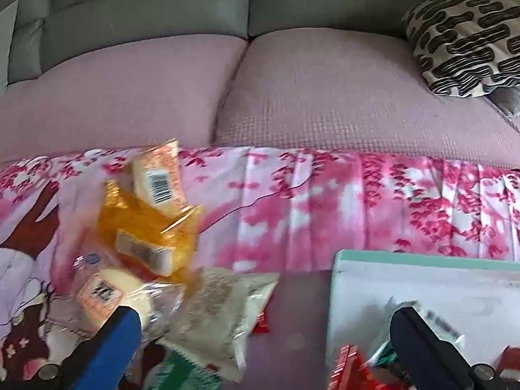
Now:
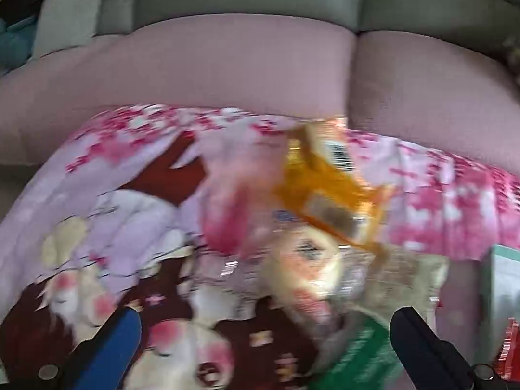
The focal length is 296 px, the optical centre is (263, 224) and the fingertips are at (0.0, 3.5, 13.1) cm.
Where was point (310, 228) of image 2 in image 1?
[109, 269]
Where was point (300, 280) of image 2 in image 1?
[99, 321]
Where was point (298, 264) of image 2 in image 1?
[95, 306]
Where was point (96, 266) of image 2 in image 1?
out of view
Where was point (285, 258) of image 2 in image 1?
[86, 301]
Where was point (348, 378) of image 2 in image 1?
out of view
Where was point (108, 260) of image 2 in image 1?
out of view
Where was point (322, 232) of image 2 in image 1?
[124, 270]
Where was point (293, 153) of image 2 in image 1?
[108, 194]
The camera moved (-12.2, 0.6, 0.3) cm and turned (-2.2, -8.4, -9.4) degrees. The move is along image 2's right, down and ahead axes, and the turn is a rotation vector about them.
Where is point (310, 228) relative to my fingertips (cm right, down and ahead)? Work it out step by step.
In image 1: (109, 269)
Lens distortion: too large to triangulate
Estimated depth ≈ 20.9 cm
Right of the camera = (x − centre x) × depth ÷ focal length = (310 − 263) × 20.9 ÷ 296 = 3.3 cm
Down from the camera = (y − centre y) × depth ÷ focal length = (228 − 224) × 20.9 ÷ 296 = 0.3 cm
Offset = (right, down, depth) − fingertips = (3.3, 0.3, 20.9) − (0.0, 3.5, 13.1) = (3.3, -3.2, 7.8) cm
Is that point where the fingertips would close? no
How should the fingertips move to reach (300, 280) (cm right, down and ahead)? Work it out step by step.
In image 1: (99, 321)
Lens distortion: too large to triangulate
Estimated depth ≈ 19.1 cm
Right of the camera = (x − centre x) × depth ÷ focal length = (300 − 263) × 19.1 ÷ 296 = 2.4 cm
Down from the camera = (y − centre y) × depth ÷ focal length = (280 − 224) × 19.1 ÷ 296 = 3.6 cm
Offset = (right, down, depth) − fingertips = (2.4, 3.6, 19.1) − (0.0, 3.5, 13.1) = (2.4, 0.1, 6.0) cm
Is that point where the fingertips would close? no
